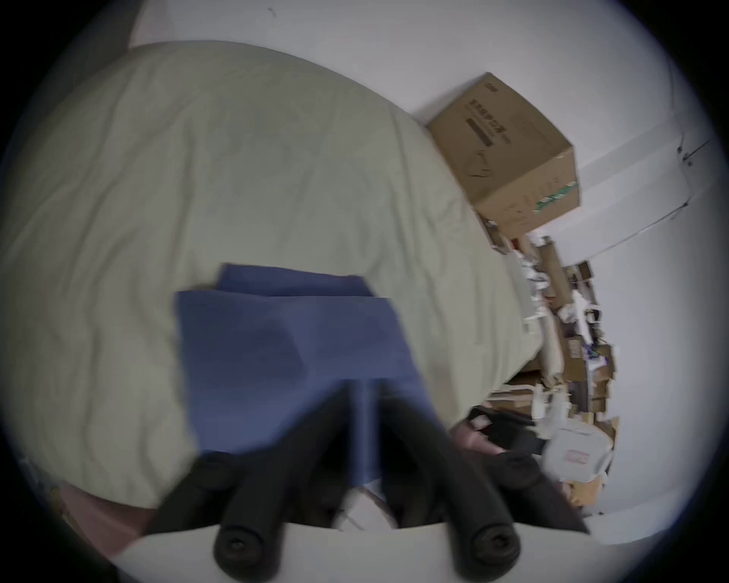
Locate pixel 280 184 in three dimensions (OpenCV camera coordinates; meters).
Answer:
(-0.111, -0.141, 0.247)

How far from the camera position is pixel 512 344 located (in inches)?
20.70

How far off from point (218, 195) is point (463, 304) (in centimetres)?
44.5

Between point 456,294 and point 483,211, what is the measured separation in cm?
58.8

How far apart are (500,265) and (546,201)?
1.427 feet

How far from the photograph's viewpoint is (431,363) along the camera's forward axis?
0.977 ft

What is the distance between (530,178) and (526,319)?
54.0cm

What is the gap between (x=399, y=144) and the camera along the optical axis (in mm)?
535

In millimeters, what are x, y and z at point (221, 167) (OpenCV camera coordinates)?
(-180, -157, 202)

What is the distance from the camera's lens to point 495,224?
2.823 feet

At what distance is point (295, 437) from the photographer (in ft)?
0.197

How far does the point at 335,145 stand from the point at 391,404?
429mm

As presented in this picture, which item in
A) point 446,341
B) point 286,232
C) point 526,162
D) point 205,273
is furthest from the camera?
point 526,162

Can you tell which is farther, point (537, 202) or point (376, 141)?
point (537, 202)

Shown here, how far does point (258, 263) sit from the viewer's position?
201 mm

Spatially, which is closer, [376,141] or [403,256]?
[403,256]

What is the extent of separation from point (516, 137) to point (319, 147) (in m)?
0.778

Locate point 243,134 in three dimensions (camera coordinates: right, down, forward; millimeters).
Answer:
(-184, -240, 235)

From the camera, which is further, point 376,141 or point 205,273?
point 376,141

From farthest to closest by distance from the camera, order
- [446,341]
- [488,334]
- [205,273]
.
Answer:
[488,334] > [446,341] > [205,273]

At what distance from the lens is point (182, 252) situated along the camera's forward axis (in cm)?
15.6

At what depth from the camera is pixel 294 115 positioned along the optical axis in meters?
0.315

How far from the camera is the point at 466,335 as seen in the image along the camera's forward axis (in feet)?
1.236
